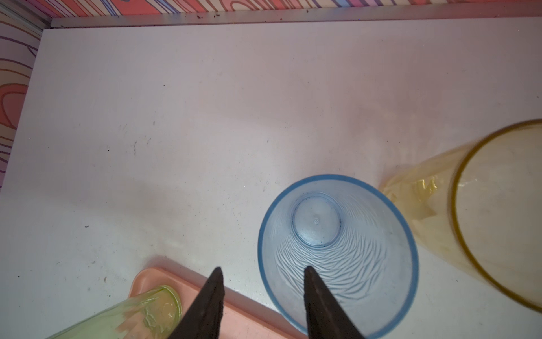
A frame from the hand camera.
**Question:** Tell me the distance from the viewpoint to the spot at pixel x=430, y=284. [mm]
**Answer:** That's 204mm.

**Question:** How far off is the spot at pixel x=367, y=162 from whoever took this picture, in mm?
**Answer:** It's 232mm away.

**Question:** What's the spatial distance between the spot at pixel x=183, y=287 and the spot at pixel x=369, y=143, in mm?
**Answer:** approx 304mm

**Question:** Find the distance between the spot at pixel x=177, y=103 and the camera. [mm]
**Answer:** Estimated at 307mm.

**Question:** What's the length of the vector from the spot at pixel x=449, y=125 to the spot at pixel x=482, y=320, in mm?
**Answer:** Approximately 191mm.

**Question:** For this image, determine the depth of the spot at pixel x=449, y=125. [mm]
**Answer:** Approximately 216mm.

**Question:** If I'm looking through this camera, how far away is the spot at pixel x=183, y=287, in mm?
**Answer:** Estimated at 264mm.

